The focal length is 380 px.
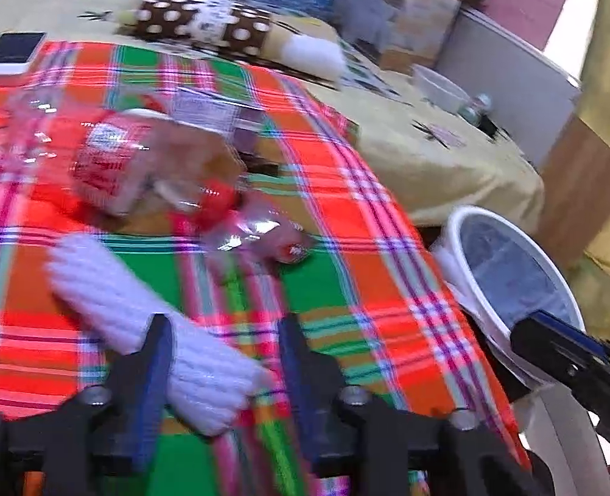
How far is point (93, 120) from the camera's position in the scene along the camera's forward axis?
0.580 ft

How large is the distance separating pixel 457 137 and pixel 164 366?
102.0 cm

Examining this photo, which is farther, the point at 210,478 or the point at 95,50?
the point at 95,50

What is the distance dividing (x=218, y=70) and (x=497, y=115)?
1.168 meters

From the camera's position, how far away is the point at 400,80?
1185 millimetres

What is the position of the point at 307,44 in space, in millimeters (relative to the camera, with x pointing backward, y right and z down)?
(-739, 23, -441)

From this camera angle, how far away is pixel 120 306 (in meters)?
0.143

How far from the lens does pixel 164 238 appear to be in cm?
21.7

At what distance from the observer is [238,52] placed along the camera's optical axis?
71.3cm

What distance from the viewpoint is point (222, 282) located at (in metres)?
0.213

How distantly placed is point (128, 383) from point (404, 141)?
2.479ft

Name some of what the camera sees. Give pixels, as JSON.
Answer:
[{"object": "white wad", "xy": [143, 316]}]

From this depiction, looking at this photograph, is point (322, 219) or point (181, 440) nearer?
point (181, 440)

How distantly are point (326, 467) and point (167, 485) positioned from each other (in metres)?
0.094

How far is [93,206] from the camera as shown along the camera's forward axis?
0.679 feet

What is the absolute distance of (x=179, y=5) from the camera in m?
0.639

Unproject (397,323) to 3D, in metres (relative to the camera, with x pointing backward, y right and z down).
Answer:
(-0.248, 0.064, 0.051)
